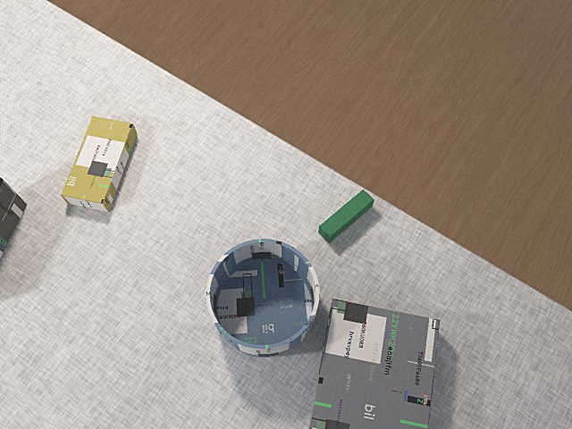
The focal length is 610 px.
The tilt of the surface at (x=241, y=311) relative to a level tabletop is 0 degrees.
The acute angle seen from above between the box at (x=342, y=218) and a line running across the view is 42 degrees.
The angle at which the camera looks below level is 67 degrees.
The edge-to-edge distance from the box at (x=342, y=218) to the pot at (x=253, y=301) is 4 cm.
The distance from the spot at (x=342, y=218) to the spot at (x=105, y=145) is 26 cm.
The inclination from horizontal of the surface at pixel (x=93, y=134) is 0 degrees.
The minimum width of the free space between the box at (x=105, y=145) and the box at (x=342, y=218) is 22 cm.
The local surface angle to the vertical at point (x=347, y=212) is 90 degrees.
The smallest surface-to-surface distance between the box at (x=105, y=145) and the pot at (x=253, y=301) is 14 cm.
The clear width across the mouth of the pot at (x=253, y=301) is 10 cm.
